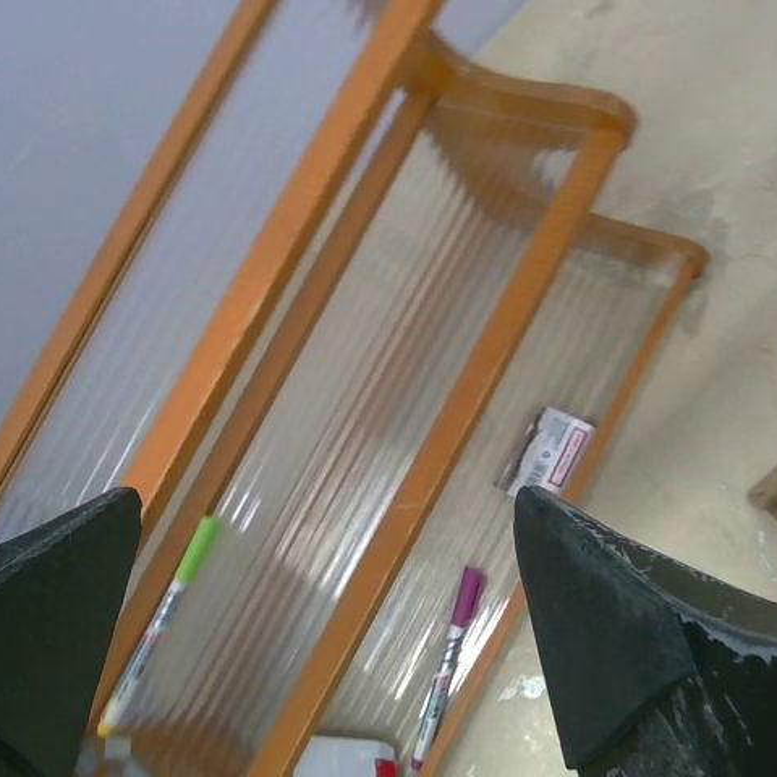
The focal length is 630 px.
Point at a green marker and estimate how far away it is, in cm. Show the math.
Location: (199, 546)
Edge pixels: (102, 737), (212, 519)
Size in pixels = sqrt((212 - 102)^2 + (737 - 519)^2) = 244 px
Real size ≈ 14.1 cm
Depth = focal length * real size / size in pixels = 630 * 14.1 / 244 = 36.4 cm
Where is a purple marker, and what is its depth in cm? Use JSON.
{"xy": [473, 578], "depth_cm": 44.6}
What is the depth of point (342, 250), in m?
0.394
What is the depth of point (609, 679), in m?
0.093
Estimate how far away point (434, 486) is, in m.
0.323
